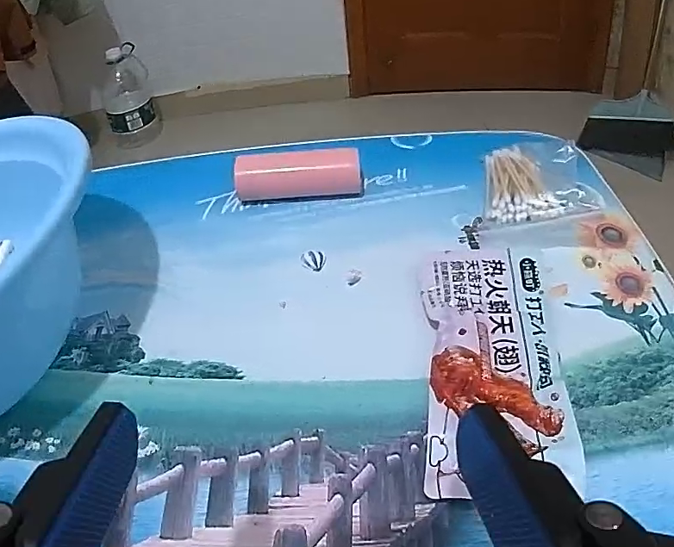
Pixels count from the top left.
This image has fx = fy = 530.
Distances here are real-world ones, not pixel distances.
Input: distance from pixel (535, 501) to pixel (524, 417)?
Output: 16.0 centimetres
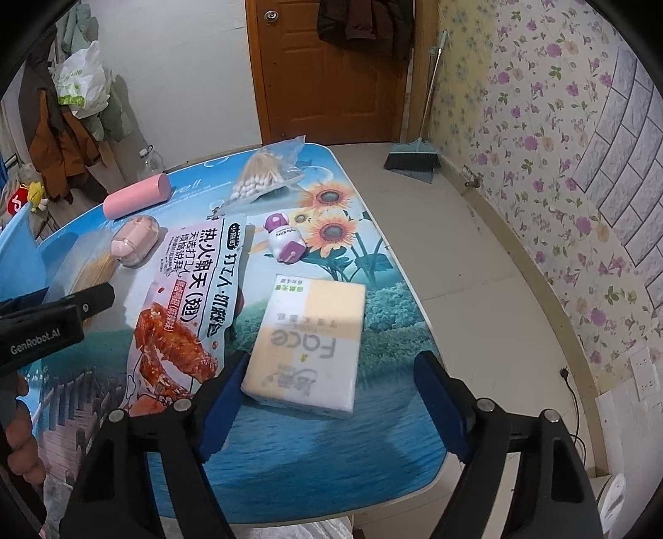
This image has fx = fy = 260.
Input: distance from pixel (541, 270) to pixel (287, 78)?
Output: 153.4 centimetres
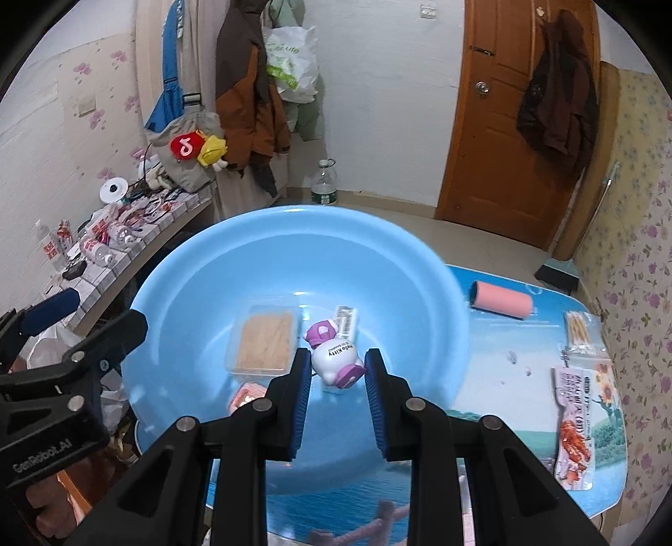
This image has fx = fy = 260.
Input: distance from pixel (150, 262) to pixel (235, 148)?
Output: 55.1 centimetres
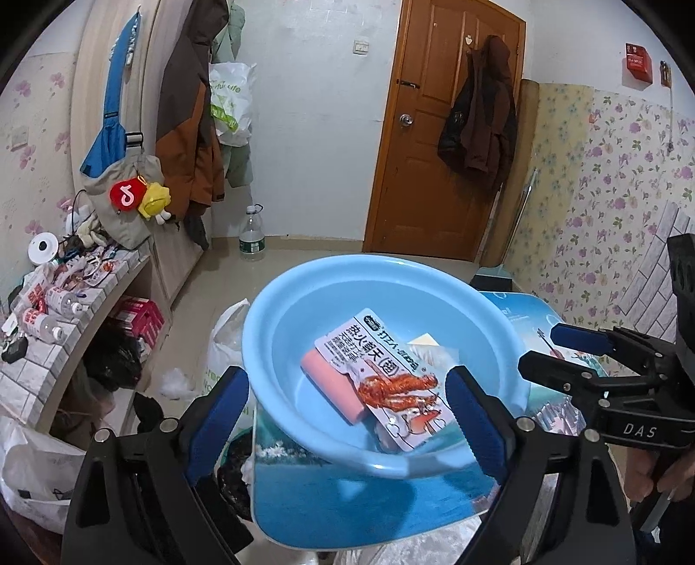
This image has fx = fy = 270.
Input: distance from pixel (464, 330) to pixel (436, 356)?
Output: 6.2 centimetres
